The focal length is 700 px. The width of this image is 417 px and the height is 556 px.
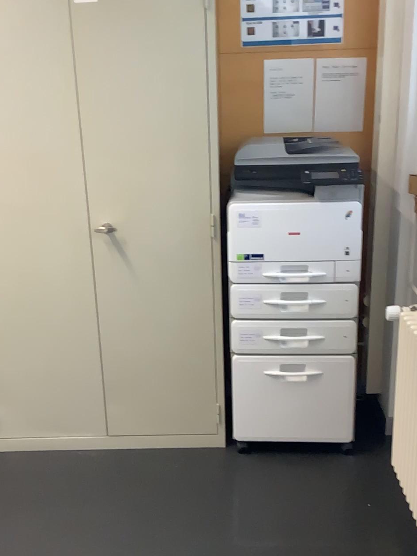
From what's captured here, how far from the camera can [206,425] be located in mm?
2931

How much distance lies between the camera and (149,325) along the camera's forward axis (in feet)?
9.23

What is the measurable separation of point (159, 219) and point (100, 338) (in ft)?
1.80

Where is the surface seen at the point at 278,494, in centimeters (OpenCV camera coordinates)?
(26, 81, 260)

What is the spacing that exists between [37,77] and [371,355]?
5.84 ft

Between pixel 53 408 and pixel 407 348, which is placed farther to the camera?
pixel 53 408

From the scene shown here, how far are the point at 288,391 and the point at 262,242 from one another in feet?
2.03

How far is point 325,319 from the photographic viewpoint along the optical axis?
8.83 feet

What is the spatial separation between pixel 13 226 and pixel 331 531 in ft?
5.29

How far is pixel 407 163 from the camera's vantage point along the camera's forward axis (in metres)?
2.76

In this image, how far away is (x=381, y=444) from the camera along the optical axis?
2950 millimetres

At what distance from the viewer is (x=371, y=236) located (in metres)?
2.97

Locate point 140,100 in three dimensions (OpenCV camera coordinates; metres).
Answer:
(-0.25, -0.64, 2.57)

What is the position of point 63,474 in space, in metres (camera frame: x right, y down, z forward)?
(-0.58, 0.78, 2.78)

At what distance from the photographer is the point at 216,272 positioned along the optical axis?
2814 millimetres

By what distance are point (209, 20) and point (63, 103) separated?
617mm

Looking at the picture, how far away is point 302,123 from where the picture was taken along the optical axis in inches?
121

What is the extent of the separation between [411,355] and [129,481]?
1.21 m

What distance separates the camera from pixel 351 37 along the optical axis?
2.95m
